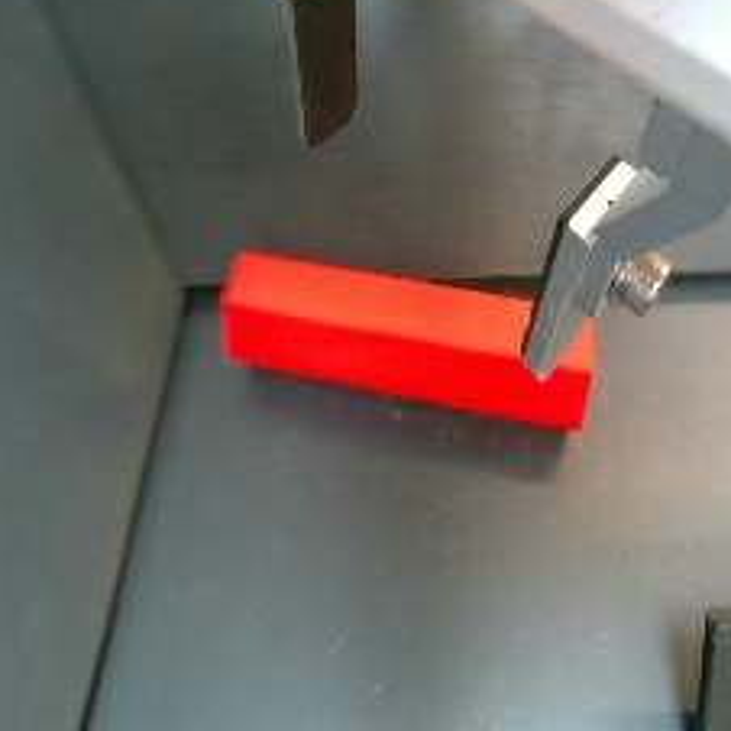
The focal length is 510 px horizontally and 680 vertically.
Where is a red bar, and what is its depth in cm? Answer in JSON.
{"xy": [389, 334], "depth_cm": 20.0}
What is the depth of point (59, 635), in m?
0.172
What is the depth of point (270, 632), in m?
0.186
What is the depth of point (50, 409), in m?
0.188
